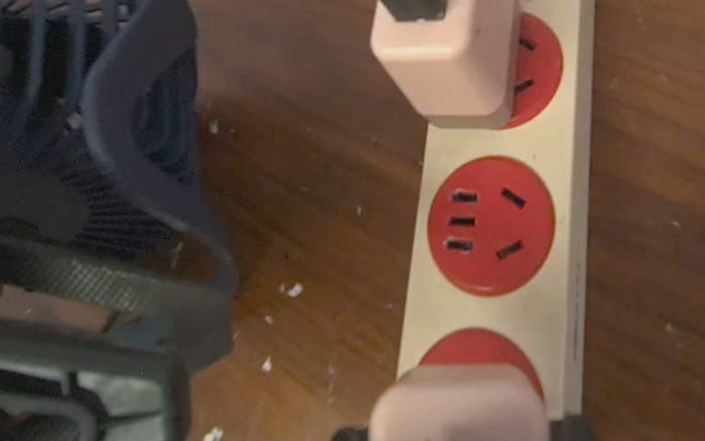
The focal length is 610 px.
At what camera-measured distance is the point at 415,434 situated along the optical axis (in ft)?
0.269

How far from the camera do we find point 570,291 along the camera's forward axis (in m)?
0.152

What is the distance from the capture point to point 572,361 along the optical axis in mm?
155

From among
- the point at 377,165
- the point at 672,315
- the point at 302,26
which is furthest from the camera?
the point at 302,26

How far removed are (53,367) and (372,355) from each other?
0.368ft

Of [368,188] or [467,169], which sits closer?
[467,169]

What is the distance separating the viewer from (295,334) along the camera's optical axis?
0.225 metres

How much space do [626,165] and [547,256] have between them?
0.049m

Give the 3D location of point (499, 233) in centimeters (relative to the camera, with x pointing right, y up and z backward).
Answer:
(4.0, -0.3, -15.9)

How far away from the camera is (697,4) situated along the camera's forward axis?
0.571 ft

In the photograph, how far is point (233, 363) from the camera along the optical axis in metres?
0.235

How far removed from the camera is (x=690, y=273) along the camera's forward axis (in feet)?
0.540

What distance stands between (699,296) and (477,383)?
11.3cm

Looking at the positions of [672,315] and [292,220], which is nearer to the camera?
[672,315]

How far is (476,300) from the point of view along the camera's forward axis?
158 millimetres

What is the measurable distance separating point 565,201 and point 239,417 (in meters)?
0.138

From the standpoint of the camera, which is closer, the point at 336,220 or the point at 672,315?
the point at 672,315

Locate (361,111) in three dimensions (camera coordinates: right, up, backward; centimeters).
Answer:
(0.5, 3.9, -22.8)

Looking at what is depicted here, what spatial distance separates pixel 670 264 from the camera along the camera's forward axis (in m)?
0.168

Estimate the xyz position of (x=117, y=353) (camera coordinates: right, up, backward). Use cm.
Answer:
(-3.9, -2.0, -11.7)

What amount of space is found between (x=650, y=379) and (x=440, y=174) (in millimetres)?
78

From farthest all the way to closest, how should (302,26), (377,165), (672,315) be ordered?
(302,26) > (377,165) > (672,315)
